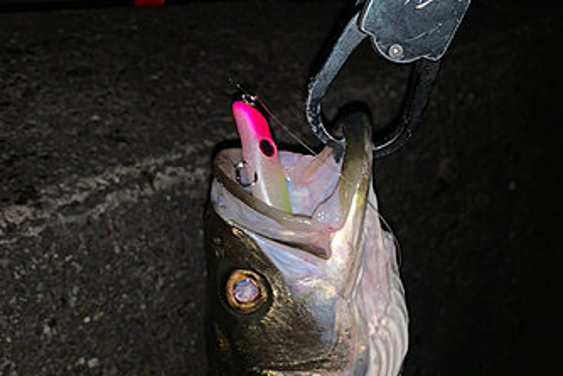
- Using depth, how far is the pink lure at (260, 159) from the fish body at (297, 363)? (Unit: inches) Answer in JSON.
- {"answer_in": 3.4}
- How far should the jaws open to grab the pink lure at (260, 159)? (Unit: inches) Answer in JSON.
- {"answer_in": 0.5}
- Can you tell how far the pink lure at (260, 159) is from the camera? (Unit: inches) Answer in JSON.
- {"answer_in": 11.6}
